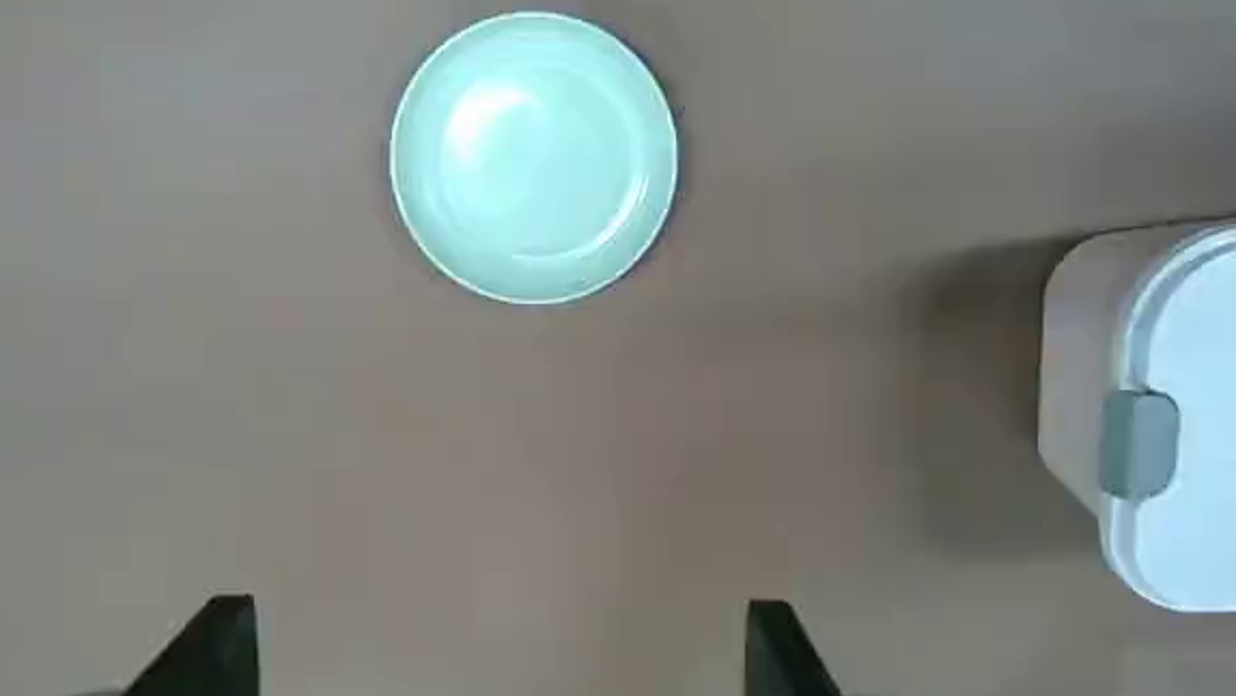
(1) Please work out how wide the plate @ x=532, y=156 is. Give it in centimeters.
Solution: About 20.3 centimeters
